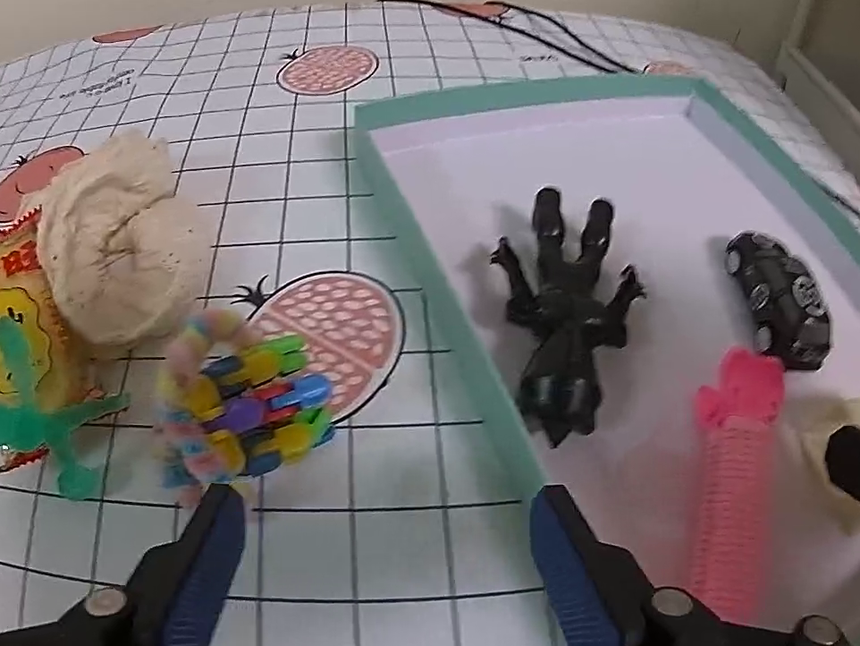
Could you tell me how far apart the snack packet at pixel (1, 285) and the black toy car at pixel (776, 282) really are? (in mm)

Around 305 mm.

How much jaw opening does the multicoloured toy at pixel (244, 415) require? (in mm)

Around 49 mm.

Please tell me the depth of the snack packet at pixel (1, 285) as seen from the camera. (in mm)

Around 166 mm.

